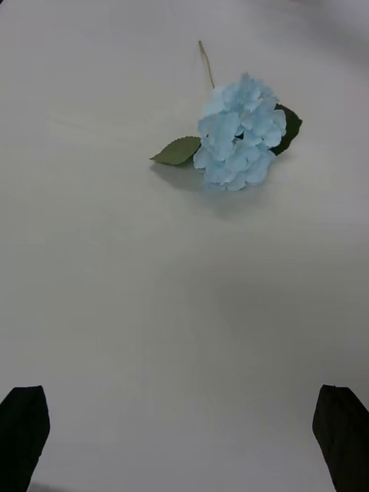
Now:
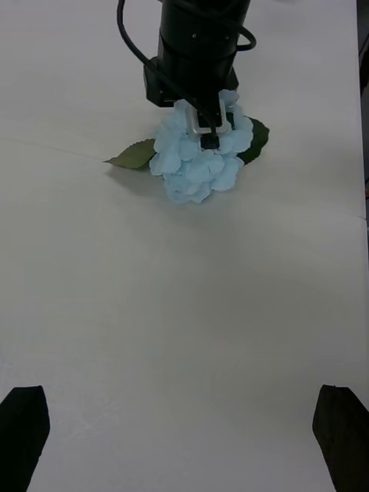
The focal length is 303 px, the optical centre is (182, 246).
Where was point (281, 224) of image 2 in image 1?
[305, 216]
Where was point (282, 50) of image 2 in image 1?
[319, 56]
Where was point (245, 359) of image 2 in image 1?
[263, 335]
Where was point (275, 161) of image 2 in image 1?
[304, 158]
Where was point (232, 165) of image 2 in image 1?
[265, 158]
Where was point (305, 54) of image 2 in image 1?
[341, 61]
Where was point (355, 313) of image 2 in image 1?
out of view
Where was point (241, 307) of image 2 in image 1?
[263, 288]
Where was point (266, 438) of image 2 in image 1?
[276, 407]
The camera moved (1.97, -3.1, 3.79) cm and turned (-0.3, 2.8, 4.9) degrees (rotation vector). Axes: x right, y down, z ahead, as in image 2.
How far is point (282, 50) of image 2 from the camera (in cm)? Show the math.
In image 1: (319, 56)
Lens distortion: small
With the camera's turn undone = (319, 56) rotated by (0.3, -2.8, -4.9) degrees = (286, 47)
Parallax in x = 286 - 282 = 4 px, too small to triangulate
Depth ~ 54.4 cm
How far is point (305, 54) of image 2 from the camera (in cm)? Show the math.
In image 1: (341, 61)
Lens distortion: small
With the camera's turn undone = (341, 61) rotated by (0.3, -2.8, -4.9) degrees = (307, 51)
Parallax in y = 51 - 54 = -3 px, too small to triangulate
Depth ~ 54.8 cm
